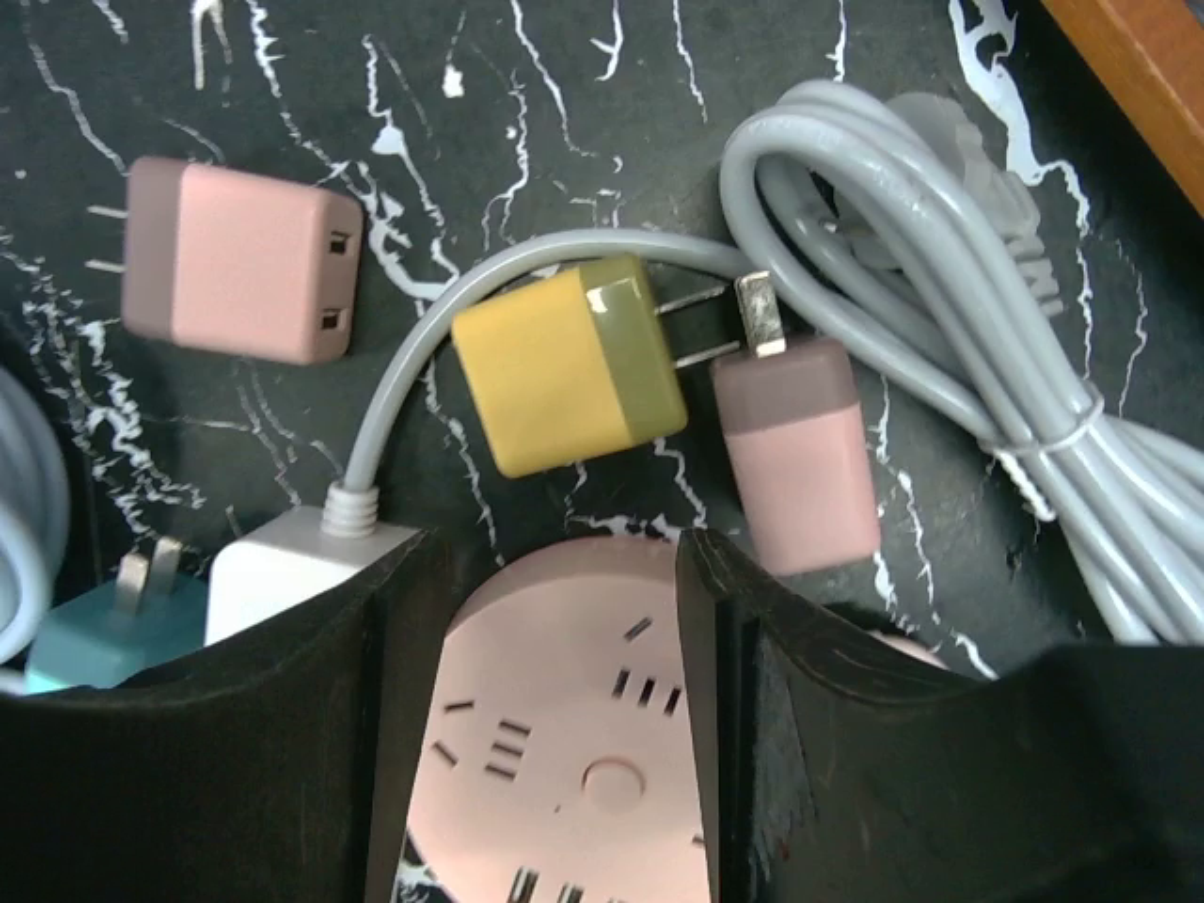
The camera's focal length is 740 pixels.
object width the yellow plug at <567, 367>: 0.04 m
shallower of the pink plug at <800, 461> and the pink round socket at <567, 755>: the pink plug
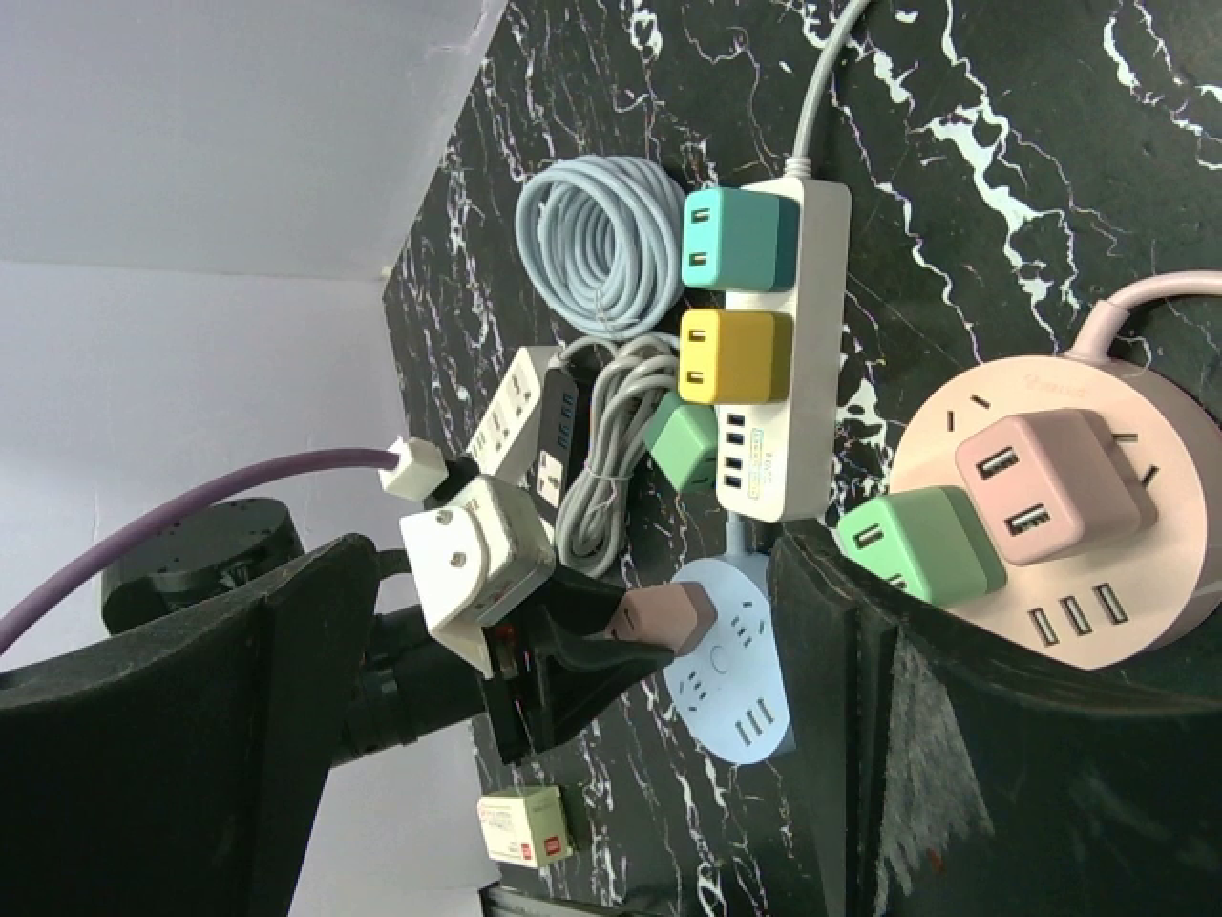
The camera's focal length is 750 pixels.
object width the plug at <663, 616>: 0.03 m
